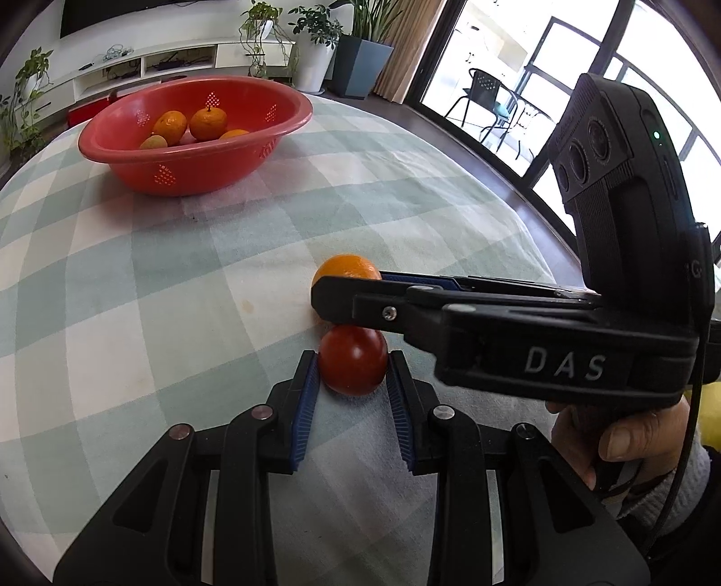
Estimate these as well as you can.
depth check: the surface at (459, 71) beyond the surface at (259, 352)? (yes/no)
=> Yes
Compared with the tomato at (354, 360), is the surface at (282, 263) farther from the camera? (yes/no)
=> Yes
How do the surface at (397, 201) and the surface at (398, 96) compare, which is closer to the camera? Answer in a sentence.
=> The nearer to the camera, of the surface at (397, 201) and the surface at (398, 96), is the surface at (397, 201).
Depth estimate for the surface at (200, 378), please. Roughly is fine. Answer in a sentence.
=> Along the camera's viewing axis, the surface at (200, 378) is 11 centimeters out.
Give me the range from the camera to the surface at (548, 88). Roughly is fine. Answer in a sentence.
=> The distance between the lens and the surface at (548, 88) is 192 centimeters.
